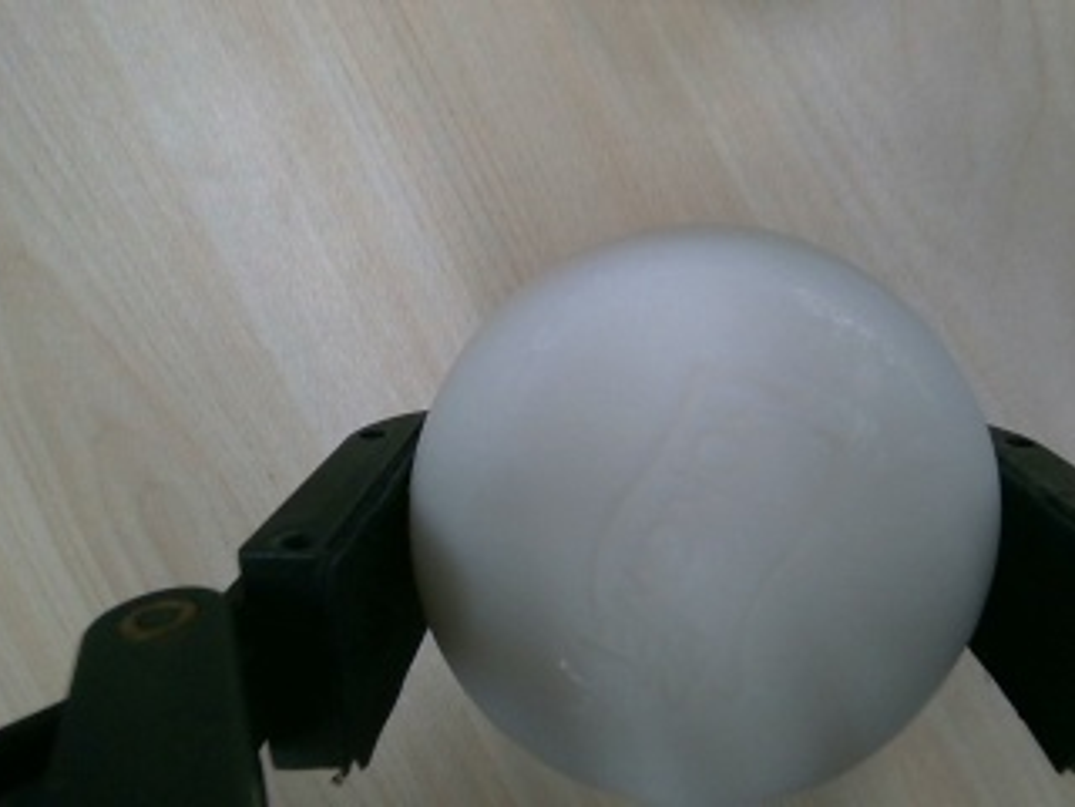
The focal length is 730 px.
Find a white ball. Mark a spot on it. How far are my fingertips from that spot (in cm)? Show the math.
Where the fingertips would meet: at (667, 445), depth ≈ 11.2 cm
White ball: at (707, 465), depth ≈ 6.9 cm
Ahead = object depth − fingertip depth = 6.9 − 11.2 = -4.3 cm
Right of the fingertips ≈ 0.0 cm
Down from the fingertips ≈ -0.1 cm
Distance = √(ahead² + right² + down²) = √((-4.3)² + 0.0² + (-0.1)²) = 4.3 cm
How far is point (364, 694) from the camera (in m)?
0.073
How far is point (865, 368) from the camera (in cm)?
6.9
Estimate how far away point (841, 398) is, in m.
0.068
